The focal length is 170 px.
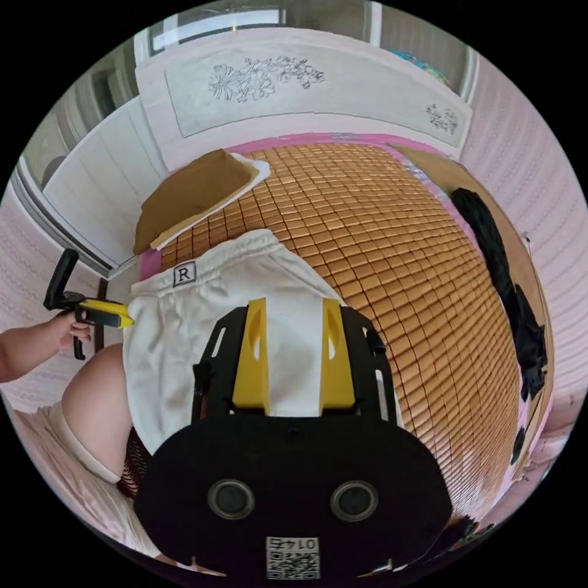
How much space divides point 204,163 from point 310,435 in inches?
24.91

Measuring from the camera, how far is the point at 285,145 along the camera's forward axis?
0.507m

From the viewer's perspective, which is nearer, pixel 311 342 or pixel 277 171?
pixel 311 342

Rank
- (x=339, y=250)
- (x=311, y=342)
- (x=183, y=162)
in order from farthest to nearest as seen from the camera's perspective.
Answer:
(x=183, y=162)
(x=339, y=250)
(x=311, y=342)

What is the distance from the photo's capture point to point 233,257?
29.3cm

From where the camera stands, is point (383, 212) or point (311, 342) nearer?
point (311, 342)

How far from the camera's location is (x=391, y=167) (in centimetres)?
48.5

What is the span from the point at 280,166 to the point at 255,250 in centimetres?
36.2

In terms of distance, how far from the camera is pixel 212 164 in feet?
1.229

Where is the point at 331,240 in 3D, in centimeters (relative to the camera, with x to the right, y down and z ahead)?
(7.6, -12.3, 34.0)

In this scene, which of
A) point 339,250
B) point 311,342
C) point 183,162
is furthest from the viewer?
point 183,162

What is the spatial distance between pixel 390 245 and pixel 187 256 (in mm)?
453

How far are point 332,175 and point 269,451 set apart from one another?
58.7 centimetres

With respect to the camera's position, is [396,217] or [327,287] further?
[396,217]

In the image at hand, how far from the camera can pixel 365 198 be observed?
1.308ft

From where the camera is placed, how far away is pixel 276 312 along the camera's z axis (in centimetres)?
25.2

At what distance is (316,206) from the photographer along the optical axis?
377mm

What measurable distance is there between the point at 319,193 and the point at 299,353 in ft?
1.286

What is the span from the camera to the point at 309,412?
0.204 m

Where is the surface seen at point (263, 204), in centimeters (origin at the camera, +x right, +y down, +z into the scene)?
(-7.8, -23.0, 37.7)

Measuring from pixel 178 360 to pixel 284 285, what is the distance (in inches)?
8.18

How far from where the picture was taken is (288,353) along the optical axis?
233 mm

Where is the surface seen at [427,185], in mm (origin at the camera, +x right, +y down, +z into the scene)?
(530, -455, 467)
